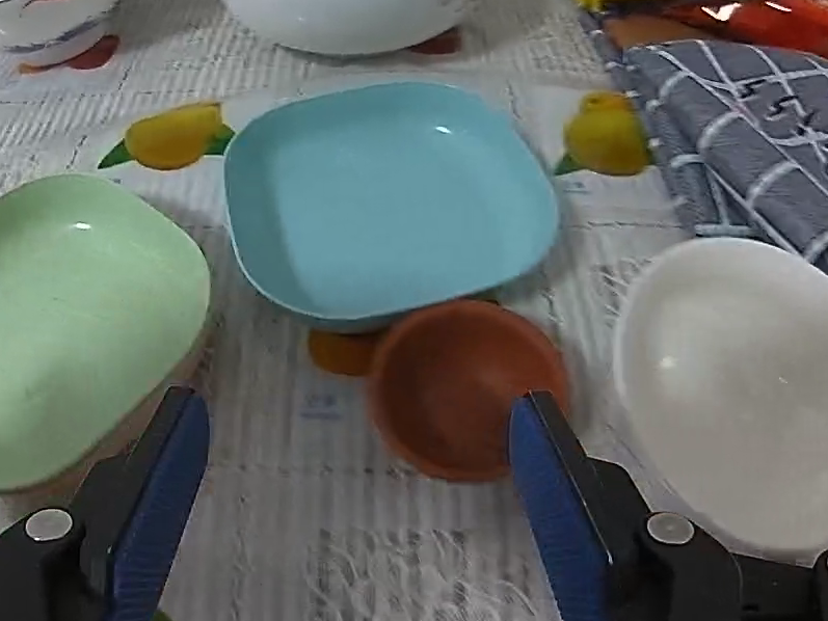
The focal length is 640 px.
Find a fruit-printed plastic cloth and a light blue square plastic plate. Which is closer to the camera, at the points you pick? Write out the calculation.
Fruit-printed plastic cloth: pixel (348, 600), depth ≈ 19.6 cm
Light blue square plastic plate: pixel (388, 201), depth ≈ 31.1 cm
Compare the depths: 19.6 < 31.1
Closer: fruit-printed plastic cloth
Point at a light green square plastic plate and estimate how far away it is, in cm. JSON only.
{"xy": [43, 326], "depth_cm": 26.2}
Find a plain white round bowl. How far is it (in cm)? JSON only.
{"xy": [759, 387], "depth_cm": 21.3}
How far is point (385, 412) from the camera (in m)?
0.216
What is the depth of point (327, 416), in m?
0.244
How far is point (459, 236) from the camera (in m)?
0.294
